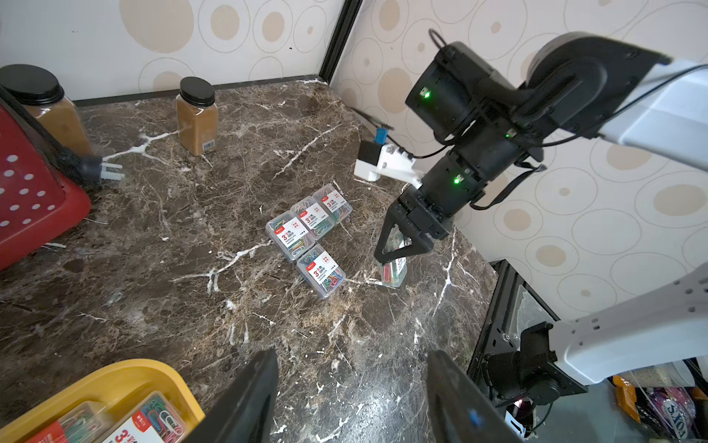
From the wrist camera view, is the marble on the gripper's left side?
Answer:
yes
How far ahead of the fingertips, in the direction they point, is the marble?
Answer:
18.3 centimetres
